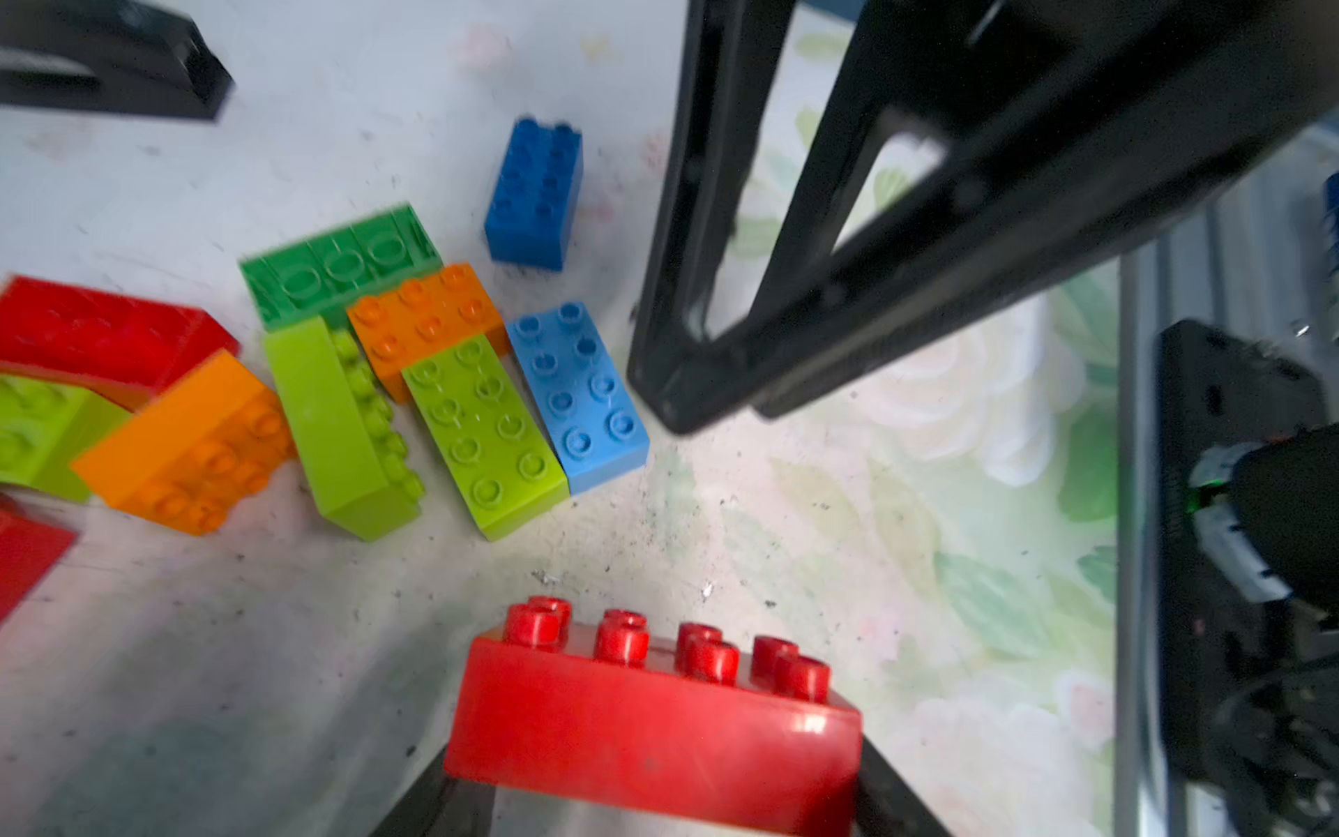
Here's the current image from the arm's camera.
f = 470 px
Prompt: For my depth test, please say which of the blue brick at [527, 228] and the orange brick at [197, 451] is the farther object.
Response: The blue brick

Prompt: Give me the width of the blue brick at [527, 228], please.
Response: Roughly 0.034 metres

Prompt: How long is the blue brick at [527, 228] please?
Response: Roughly 0.063 metres

Prompt: What depth does the camera see the green brick at [499, 457] at?
Response: Roughly 0.153 metres

Prompt: How far apart, point to point, are the blue brick at [527, 228] and the orange brick at [197, 451]?
Response: Roughly 0.129 metres

